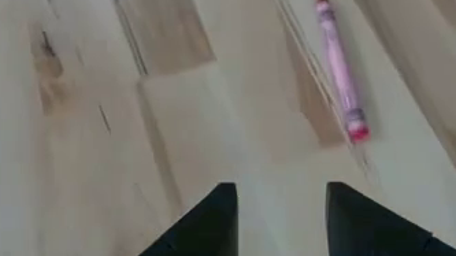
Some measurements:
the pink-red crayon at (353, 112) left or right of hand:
Right
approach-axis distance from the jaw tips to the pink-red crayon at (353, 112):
11 centimeters
